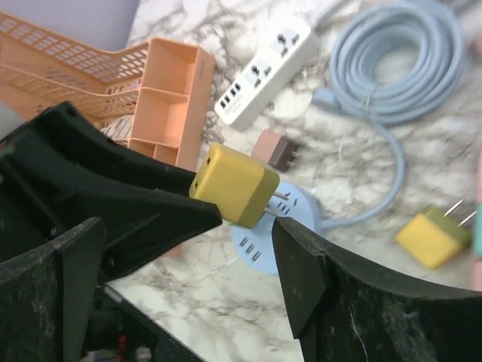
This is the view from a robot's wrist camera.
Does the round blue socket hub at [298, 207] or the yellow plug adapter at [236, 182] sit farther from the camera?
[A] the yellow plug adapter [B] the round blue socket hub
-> B
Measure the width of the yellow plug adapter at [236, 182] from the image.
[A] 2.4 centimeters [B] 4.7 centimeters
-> B
